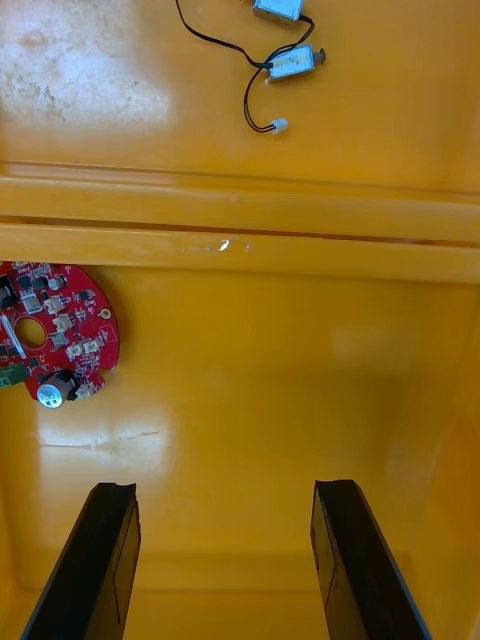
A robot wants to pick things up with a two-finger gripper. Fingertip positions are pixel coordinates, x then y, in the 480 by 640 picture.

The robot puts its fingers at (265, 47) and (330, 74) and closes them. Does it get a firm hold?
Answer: No

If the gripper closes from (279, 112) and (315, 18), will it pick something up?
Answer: Yes

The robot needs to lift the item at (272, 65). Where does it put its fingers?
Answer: [[272, 104], [314, 22]]

